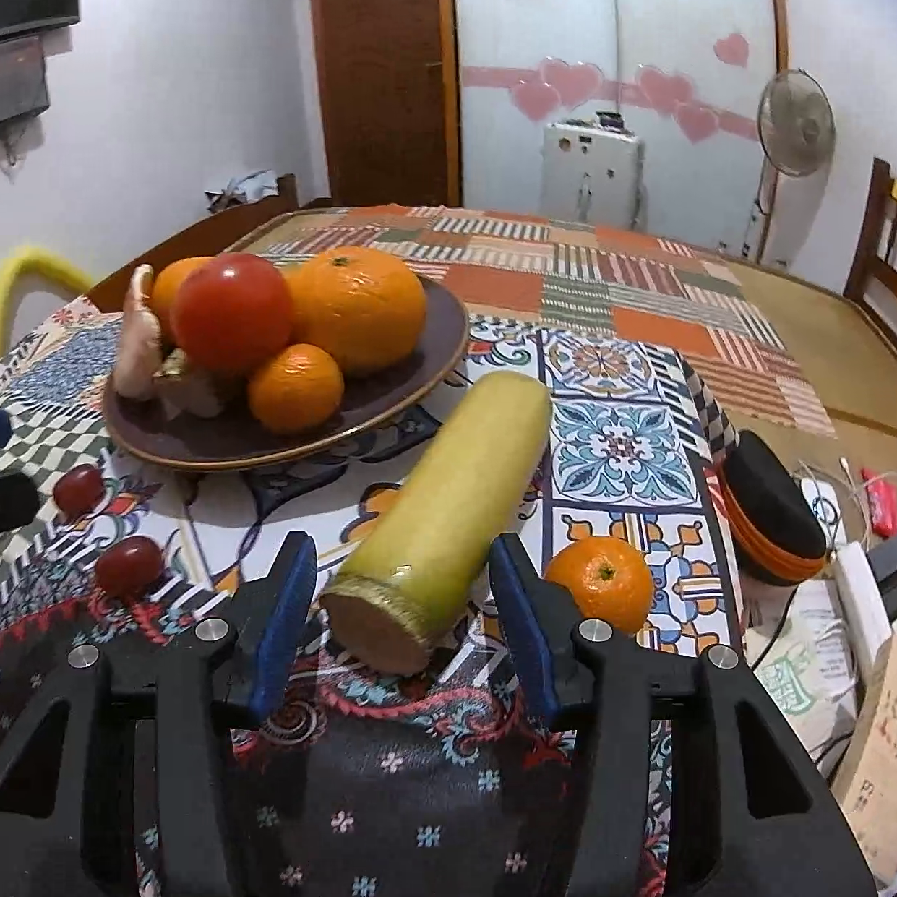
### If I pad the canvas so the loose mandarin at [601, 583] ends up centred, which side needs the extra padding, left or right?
right

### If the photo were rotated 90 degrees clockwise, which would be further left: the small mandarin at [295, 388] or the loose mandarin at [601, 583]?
the loose mandarin

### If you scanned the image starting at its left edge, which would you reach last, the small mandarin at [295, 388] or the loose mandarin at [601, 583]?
the loose mandarin

